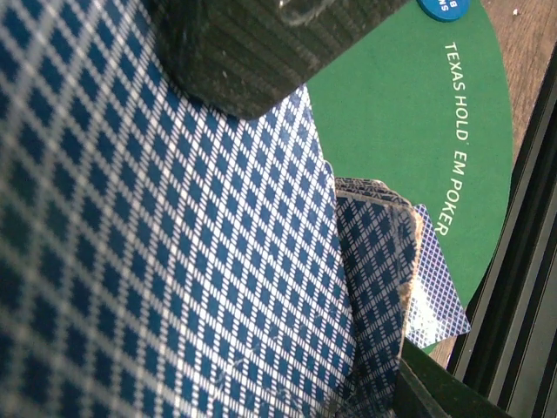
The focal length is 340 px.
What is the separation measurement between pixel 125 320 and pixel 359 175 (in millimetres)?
230

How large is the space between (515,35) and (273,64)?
0.358 meters

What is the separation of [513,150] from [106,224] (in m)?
0.329

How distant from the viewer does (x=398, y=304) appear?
6.3 cm

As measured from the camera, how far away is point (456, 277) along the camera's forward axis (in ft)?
0.837

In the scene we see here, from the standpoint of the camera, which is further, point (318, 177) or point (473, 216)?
point (473, 216)

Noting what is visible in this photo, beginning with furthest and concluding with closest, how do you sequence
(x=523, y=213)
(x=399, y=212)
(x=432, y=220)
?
1. (x=523, y=213)
2. (x=432, y=220)
3. (x=399, y=212)

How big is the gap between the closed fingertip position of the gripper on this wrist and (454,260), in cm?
20.8

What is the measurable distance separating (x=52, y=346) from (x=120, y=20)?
0.036 meters

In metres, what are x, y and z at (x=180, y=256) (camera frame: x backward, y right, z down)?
(-0.046, -0.014, 0.006)

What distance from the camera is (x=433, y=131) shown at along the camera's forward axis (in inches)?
10.65

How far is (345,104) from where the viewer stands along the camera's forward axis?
26.2cm

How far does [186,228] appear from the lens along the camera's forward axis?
0.153 ft

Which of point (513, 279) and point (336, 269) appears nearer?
point (336, 269)

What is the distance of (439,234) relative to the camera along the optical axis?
0.258 m

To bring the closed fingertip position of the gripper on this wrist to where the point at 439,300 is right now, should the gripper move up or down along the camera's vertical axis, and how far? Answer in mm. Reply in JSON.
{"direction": "down", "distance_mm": 29}

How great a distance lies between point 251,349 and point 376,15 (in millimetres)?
55

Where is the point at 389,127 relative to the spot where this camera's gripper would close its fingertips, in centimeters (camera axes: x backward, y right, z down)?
(-16.9, 8.3, -10.0)

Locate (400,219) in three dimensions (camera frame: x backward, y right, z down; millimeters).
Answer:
(-60, 21, 1)

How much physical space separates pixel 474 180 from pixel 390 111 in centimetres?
8.8

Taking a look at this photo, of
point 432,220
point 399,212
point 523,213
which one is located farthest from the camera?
point 523,213

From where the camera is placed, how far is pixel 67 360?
35mm

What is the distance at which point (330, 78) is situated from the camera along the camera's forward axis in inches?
10.33

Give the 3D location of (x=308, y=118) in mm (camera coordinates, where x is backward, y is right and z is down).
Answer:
(-62, 5, -17)

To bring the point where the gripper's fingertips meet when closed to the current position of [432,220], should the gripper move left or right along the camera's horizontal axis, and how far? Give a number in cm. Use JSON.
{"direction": "right", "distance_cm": 11.5}

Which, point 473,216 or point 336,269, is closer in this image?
point 336,269

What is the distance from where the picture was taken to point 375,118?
26.3 cm
